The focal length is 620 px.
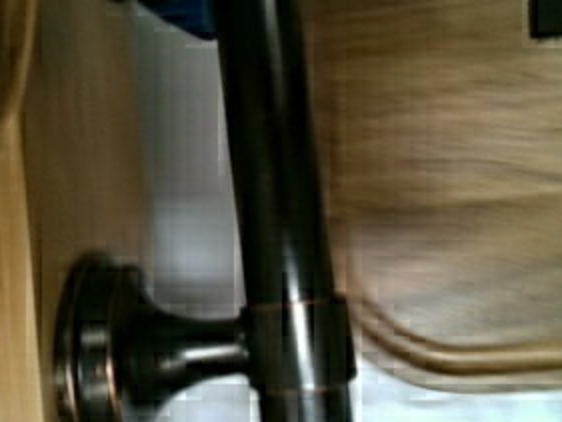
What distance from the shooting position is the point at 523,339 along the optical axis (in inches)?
8.28

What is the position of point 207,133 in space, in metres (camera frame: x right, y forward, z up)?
(-0.028, 0.233, 0.030)

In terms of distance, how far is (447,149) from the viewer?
21.5 cm

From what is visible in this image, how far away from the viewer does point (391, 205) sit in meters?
0.214

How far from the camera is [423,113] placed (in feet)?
0.709

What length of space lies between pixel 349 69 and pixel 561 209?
86 mm

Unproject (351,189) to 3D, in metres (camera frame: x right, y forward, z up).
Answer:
(0.024, 0.215, 0.008)

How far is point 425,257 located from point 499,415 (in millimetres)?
63

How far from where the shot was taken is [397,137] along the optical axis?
216mm

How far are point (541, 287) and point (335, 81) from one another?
98mm

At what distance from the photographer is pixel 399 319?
0.212 m

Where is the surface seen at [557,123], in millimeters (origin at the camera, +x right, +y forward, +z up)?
(93, 214, 30)

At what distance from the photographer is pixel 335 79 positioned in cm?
21.9

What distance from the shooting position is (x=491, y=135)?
0.214 metres

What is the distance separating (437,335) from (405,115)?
76 millimetres

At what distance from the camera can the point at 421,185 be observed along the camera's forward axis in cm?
21.4

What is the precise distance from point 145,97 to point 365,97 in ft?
0.277
